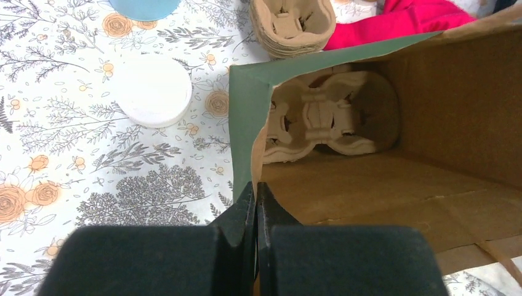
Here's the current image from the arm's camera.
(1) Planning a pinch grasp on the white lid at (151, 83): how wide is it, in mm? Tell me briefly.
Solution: The white lid at (151, 83) has a width of 94 mm.
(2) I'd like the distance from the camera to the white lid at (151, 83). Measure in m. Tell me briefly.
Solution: The white lid at (151, 83) has a depth from the camera of 0.334 m.
